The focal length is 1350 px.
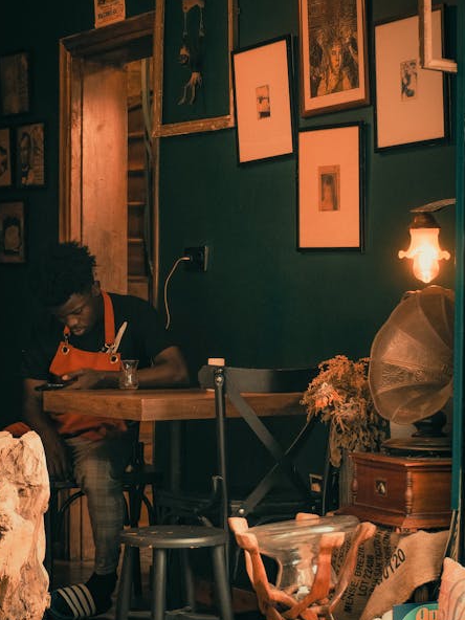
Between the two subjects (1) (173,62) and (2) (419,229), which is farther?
(1) (173,62)

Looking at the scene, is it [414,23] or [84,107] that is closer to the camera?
[414,23]

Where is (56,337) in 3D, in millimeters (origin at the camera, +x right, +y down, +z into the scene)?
(-777, 122, 5948)

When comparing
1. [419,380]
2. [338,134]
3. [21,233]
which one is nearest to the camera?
[419,380]

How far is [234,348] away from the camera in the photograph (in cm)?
592

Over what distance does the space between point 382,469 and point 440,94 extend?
4.53ft

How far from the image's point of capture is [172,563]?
5755mm

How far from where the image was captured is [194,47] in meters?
6.08

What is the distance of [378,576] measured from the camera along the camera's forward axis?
4.22 meters

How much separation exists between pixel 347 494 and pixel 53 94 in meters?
3.47

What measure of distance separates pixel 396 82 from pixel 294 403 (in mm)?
1266

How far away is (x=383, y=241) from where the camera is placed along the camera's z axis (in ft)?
16.6

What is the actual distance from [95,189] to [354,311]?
240 centimetres

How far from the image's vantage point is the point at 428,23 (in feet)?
12.7

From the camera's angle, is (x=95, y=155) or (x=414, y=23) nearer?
(x=414, y=23)

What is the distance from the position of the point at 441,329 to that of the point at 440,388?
0.62 feet

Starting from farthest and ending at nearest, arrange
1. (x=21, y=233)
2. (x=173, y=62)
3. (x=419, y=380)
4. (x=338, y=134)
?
(x=21, y=233)
(x=173, y=62)
(x=338, y=134)
(x=419, y=380)

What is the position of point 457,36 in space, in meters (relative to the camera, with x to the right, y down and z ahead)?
(0.71, -0.86, 4.24)

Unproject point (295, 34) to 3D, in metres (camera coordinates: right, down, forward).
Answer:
(0.26, -1.13, 5.52)

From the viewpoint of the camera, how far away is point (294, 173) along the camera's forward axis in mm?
5537

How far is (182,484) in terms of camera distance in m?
5.39

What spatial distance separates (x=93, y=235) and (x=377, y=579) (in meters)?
3.41

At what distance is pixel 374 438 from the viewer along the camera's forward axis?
4587 mm
